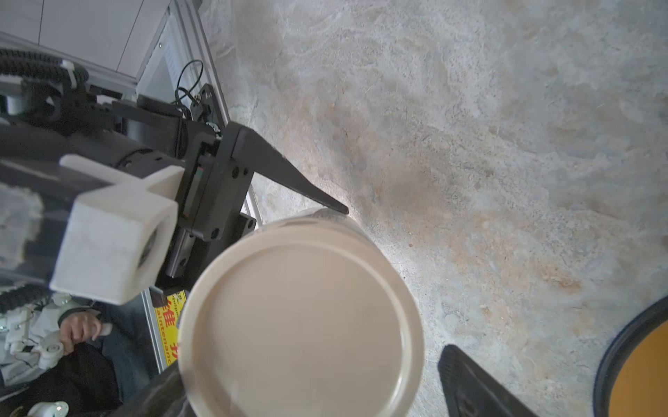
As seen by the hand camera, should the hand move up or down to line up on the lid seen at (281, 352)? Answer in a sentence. For the jaws to point directly at the lid seen at (281, 352), the camera frame direction is up.
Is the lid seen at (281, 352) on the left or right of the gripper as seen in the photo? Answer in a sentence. Relative to the end effector, the lid seen at (281, 352) falls on the left.
